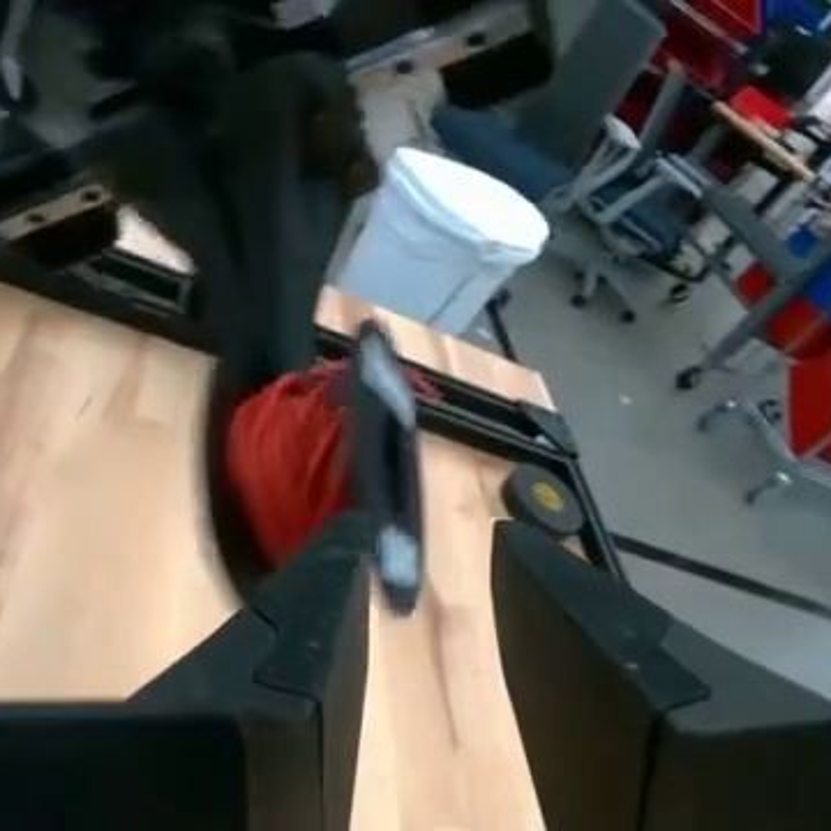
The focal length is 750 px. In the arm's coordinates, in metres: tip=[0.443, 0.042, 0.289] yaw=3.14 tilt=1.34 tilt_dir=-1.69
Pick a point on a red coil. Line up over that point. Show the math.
Red coil: pixel (296, 458)
Going straight down, the gripper lands: below the picture
Gap right in the picture ≈ -0.013 m
Gap up in the picture ≈ 0.050 m
Picture right, in the arm's axes = (cos(yaw), sin(yaw)) = (cos(3.14), sin(3.14)) = (-1.000, 0.002)
Picture up, in the arm's axes = (-sin(yaw), cos(yaw)) = (-0.002, -1.000)
Move = gap right × picture right + gap up × picture up = -0.013 × (-1.000, 0.002) + 0.050 × (-0.002, -1.000) = (0.013, -0.050) m
Goal = tip + move = (0.443, 0.042) + (0.013, -0.050) = (0.456, -0.008) m
Length of the move = √(0.013² + (-0.050)²) = 0.052 m
Lined up already (within 0.02 m)? 0.052 ≥ 0.02, so no
